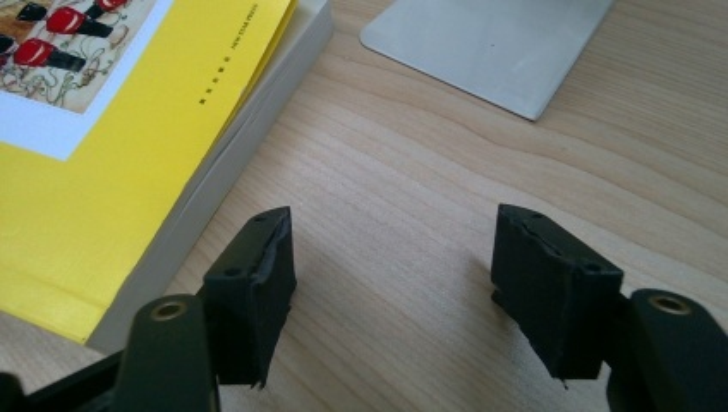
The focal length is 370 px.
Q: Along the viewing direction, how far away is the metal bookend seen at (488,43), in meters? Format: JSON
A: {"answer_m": 0.160}
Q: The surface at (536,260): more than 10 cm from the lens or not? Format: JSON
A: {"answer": false}
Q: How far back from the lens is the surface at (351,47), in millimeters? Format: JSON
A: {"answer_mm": 161}
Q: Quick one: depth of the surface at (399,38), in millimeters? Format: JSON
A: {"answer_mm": 163}
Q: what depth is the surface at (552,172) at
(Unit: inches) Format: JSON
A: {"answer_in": 5.0}
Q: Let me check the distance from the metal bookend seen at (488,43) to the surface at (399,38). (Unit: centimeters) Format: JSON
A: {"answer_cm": 3.8}
